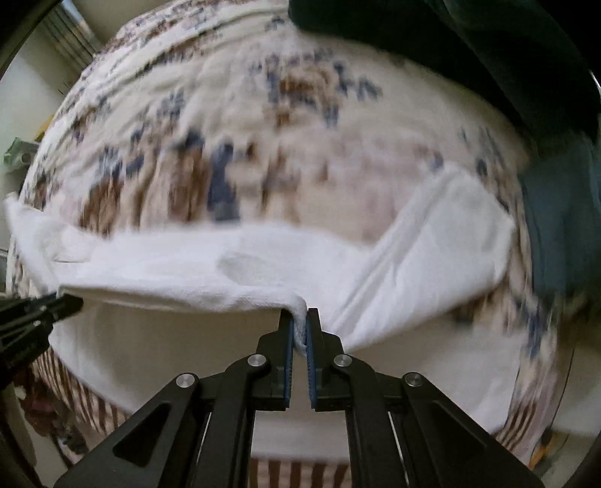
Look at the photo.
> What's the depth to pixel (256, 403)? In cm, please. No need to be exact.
Its depth is about 6 cm.
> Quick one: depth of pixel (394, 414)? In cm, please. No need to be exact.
6 cm.
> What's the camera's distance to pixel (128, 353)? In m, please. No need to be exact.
Looks like 0.17 m.
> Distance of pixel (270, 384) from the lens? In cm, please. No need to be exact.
Approximately 7 cm.
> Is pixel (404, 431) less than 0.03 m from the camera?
no
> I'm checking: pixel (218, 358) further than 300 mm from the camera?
no
